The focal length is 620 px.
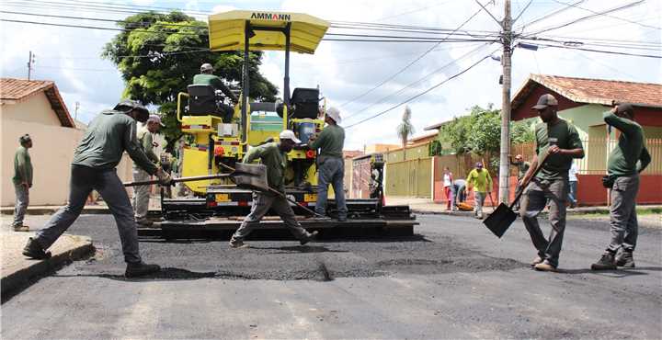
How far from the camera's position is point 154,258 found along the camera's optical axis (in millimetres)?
6746

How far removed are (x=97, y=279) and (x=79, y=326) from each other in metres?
1.63

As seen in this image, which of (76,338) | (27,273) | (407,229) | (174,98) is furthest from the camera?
(174,98)

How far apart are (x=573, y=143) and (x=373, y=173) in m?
4.37

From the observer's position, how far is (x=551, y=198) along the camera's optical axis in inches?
242

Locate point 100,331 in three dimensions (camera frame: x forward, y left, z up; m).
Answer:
(3.79, 1.42, -0.99)

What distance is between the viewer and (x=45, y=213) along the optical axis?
15648 millimetres

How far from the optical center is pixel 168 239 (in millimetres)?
8477

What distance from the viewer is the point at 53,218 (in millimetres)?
5738

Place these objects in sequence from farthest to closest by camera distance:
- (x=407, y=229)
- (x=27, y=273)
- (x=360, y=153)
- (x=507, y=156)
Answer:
1. (x=360, y=153)
2. (x=507, y=156)
3. (x=407, y=229)
4. (x=27, y=273)

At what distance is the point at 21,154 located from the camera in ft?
32.3

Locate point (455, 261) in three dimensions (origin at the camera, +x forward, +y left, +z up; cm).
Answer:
(663, -134, -99)

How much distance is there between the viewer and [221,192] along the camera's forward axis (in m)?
8.74

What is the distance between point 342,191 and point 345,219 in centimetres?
40

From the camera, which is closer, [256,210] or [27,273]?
[27,273]

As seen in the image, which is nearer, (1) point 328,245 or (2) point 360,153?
(1) point 328,245

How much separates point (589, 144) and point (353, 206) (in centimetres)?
1186

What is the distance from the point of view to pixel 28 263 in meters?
5.39

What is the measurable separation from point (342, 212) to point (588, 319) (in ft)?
15.6

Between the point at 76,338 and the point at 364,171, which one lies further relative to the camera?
the point at 364,171

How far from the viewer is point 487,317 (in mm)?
4195

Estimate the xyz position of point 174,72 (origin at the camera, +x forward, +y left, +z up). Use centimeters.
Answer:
(2659, 678, 423)

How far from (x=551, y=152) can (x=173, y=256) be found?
4.18m
